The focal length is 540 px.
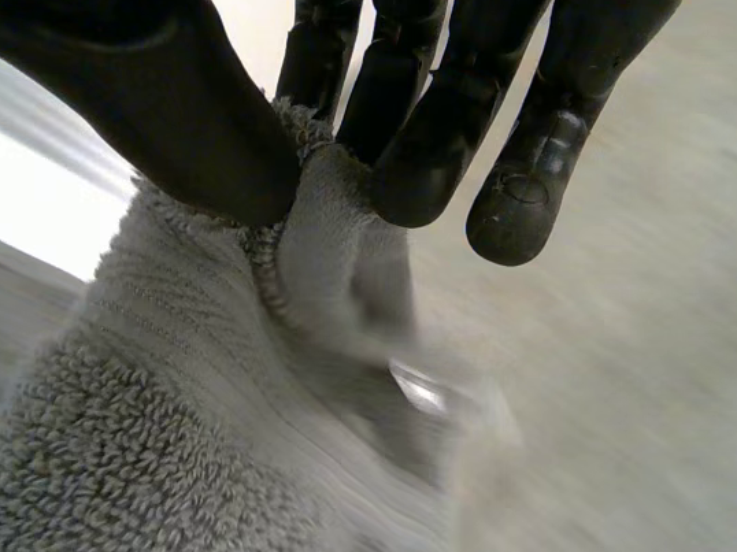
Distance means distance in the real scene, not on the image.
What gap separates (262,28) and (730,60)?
0.581m

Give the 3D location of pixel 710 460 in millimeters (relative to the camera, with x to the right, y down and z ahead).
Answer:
(297, 161, 489)

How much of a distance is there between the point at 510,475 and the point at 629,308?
0.206m

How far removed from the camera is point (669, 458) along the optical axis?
1.647ft

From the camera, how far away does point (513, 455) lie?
555 mm

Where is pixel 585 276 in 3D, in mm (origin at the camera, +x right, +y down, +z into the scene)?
(230, 0, 588)

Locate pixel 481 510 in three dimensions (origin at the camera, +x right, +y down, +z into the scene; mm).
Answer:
(112, 233, 549)

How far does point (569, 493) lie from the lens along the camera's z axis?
524 mm

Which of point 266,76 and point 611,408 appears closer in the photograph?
point 611,408

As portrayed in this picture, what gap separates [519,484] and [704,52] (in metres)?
0.518

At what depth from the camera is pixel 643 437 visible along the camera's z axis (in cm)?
51.6

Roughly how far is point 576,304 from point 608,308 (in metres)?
0.032

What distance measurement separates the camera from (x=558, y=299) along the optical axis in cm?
59.1

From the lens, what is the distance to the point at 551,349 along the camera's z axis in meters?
0.576

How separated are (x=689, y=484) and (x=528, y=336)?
190 millimetres

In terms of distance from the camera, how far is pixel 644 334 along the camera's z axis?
545 mm

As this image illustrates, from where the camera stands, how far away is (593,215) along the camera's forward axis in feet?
1.993

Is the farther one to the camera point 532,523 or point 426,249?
point 426,249

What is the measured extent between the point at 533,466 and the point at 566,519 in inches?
2.09

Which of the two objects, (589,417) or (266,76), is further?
(266,76)

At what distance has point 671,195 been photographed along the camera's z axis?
1.907 ft
